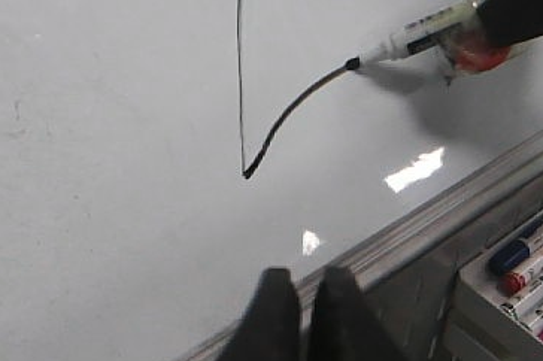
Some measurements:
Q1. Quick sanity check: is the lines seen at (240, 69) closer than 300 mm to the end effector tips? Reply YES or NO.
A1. YES

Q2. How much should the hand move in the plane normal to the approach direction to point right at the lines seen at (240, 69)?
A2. left by 26 mm, down by 22 mm

